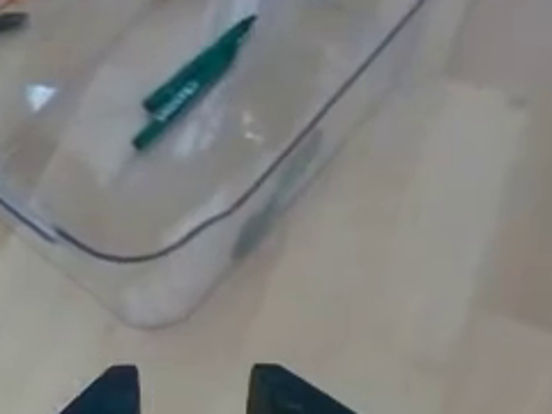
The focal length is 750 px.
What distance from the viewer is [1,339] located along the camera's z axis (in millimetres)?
362

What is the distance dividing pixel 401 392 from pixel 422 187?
0.113m

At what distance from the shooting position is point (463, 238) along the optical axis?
1.329 feet

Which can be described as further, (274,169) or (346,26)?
(346,26)

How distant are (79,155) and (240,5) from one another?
0.462 feet

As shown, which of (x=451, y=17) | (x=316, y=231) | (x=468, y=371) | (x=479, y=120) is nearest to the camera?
(x=468, y=371)

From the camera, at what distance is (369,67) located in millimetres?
457

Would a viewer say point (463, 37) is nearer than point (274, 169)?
No

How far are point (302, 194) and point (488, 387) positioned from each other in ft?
0.436

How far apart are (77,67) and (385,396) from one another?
0.857 feet

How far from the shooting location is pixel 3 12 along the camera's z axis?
0.471 meters

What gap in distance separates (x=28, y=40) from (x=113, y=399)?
414mm

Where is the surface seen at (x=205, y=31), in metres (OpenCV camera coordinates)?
(-0.044, -0.107, 0.468)

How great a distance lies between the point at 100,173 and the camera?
0.414 m

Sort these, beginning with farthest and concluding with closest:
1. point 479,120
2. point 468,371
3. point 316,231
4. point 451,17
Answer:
point 451,17 > point 479,120 > point 316,231 > point 468,371

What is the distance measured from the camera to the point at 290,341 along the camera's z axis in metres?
0.371

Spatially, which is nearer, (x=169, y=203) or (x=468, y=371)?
(x=468, y=371)

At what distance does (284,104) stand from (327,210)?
0.237 feet

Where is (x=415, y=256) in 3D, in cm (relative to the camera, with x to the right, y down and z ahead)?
(6.8, 2.6, 39.8)

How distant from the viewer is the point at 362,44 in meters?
0.466

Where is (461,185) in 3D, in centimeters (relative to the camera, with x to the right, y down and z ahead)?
(9.4, -1.0, 42.1)

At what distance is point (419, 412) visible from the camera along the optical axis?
0.359m

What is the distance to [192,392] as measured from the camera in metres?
0.356
